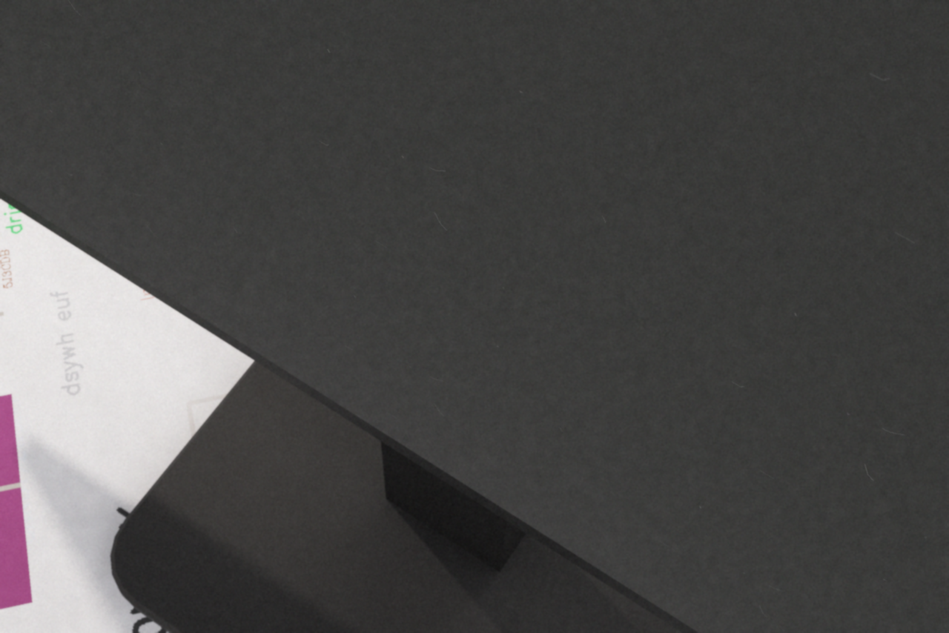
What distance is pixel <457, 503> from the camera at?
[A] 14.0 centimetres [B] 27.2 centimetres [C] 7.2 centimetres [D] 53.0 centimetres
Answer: D
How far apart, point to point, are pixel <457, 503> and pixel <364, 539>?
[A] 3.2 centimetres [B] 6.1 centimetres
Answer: B
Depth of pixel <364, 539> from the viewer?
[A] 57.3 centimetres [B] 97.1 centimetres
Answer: A
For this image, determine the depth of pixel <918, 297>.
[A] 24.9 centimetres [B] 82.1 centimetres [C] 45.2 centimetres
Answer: A
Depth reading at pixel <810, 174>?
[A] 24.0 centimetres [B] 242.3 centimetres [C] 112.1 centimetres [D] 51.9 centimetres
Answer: A
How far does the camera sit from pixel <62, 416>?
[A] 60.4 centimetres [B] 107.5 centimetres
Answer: A
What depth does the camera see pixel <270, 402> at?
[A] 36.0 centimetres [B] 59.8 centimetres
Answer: B
